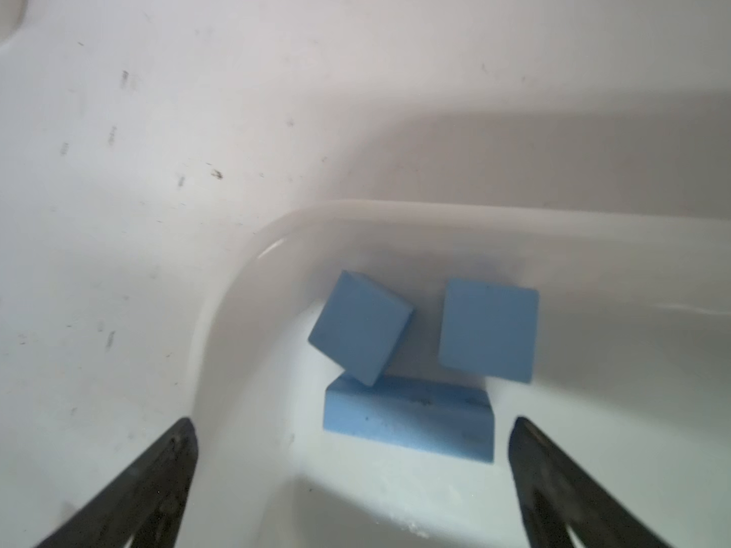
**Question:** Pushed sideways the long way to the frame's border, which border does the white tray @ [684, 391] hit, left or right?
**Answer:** Left

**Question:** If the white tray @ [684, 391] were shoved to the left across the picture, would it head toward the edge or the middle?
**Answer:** The middle

